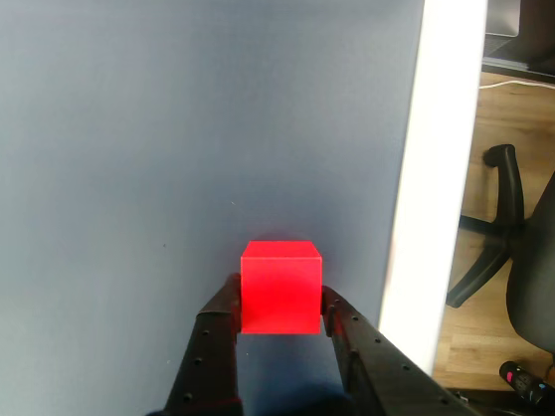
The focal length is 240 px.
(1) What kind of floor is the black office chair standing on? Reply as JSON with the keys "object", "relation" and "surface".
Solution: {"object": "black office chair", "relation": "on", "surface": "wooden floor"}
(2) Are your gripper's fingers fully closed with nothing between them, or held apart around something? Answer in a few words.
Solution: Held apart around something
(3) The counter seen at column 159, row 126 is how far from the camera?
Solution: 15.4 centimeters or so.
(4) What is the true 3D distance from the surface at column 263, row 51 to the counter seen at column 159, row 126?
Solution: Roughly 8.0 centimeters.
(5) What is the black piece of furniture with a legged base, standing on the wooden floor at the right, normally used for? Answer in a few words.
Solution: Sitting on
